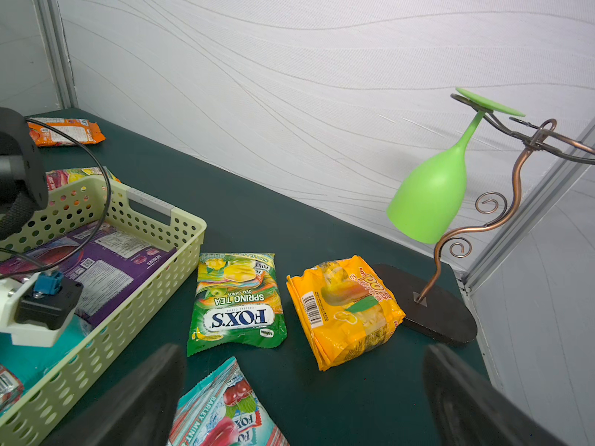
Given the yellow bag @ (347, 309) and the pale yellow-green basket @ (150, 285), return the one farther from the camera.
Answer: the yellow bag
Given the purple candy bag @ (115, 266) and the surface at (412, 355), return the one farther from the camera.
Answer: the surface at (412, 355)
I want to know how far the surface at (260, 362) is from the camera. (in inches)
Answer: 13.7 inches
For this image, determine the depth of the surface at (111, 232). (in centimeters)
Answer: 40.8 centimeters
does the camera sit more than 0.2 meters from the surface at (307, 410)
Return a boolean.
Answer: true
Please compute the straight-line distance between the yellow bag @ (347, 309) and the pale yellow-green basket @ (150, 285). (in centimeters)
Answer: 27.5 centimeters
